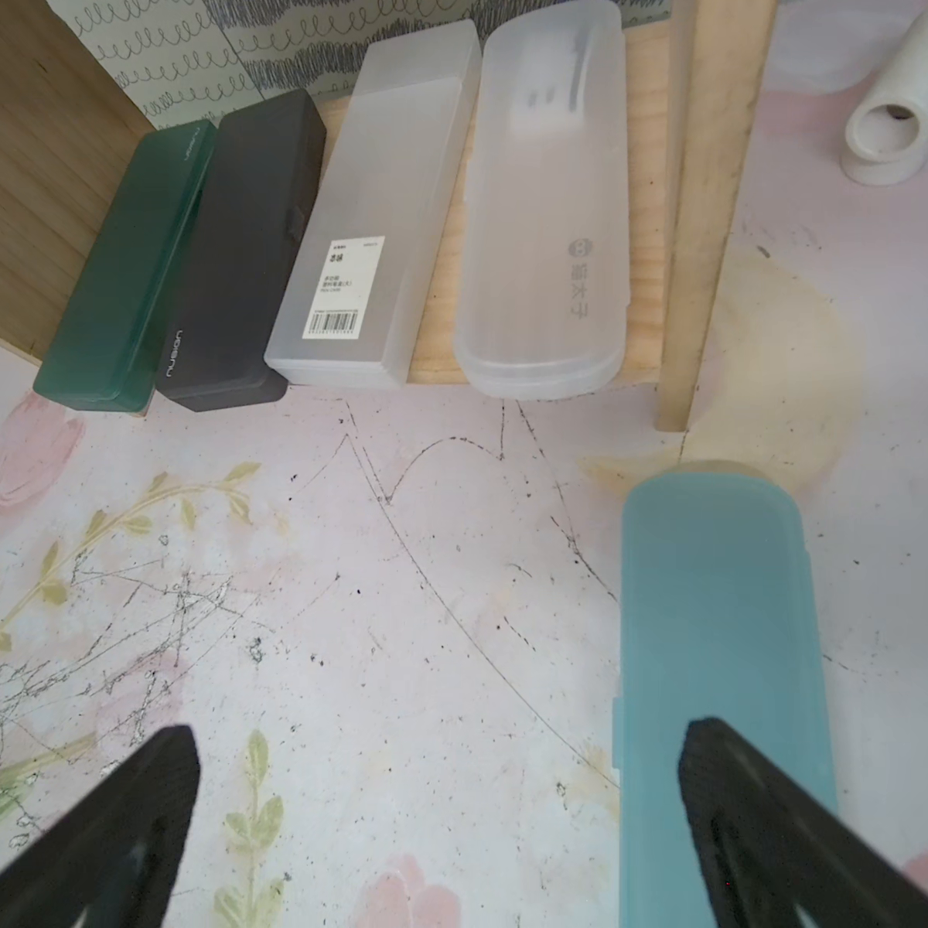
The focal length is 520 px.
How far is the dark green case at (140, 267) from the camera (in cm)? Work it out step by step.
Actual size ~ 19.9 cm
Opposite edges: (84, 409), (199, 121)
Size in the image = sqrt((199 - 84)**2 + (409 - 121)**2) = 310 px
Depth = focal length * actual size / size in the image = 520 * 19.9 / 310 = 33.4 cm
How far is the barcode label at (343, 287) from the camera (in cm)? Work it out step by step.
Actual size ~ 5.4 cm
Opposite edges: (329, 339), (357, 238)
Size in the image = sqrt((357 - 329)**2 + (339 - 238)**2) = 105 px
Depth = focal length * actual size / size in the image = 520 * 5.4 / 105 = 26.7 cm
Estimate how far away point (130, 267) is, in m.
0.33
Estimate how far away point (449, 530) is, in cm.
29.4
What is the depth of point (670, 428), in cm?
26.6
